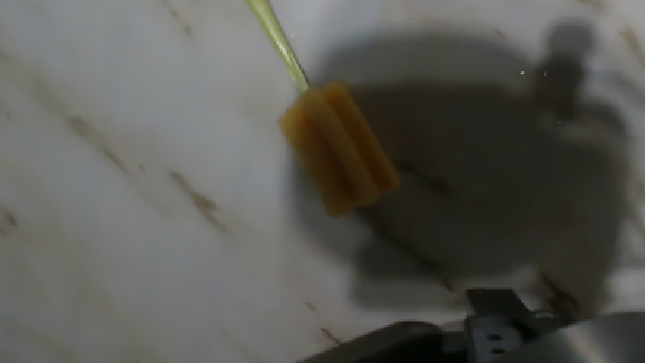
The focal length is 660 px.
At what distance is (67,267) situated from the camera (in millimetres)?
473

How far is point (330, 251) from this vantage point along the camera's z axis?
44.8cm

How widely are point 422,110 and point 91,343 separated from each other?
11.34 inches

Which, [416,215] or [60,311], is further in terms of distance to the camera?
[60,311]

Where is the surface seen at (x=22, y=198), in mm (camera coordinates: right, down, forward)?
(-198, 11, 460)

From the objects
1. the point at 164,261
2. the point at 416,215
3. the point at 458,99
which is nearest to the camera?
the point at 458,99

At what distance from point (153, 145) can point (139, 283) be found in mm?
102

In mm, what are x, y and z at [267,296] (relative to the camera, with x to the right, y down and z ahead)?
(-37, 79, 464)

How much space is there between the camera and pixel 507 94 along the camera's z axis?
0.40m

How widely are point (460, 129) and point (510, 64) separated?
0.05 metres

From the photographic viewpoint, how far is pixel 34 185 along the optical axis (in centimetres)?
45.5

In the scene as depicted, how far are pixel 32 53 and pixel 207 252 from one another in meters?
0.17

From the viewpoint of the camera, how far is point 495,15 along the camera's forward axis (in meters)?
0.39

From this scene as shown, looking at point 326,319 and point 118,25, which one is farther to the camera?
point 326,319

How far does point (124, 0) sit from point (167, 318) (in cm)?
21.7

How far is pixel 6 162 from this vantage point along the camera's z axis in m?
0.45

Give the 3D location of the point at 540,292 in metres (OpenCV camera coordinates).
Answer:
(0.148, 0.075, 0.441)

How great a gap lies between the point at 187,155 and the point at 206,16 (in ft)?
0.30

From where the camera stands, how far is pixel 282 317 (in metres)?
0.47

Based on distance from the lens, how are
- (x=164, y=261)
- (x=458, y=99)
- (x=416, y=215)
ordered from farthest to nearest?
1. (x=164, y=261)
2. (x=416, y=215)
3. (x=458, y=99)

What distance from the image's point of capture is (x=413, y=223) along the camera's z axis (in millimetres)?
435

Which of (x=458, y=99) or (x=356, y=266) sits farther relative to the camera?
(x=356, y=266)

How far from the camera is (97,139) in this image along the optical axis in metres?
0.44
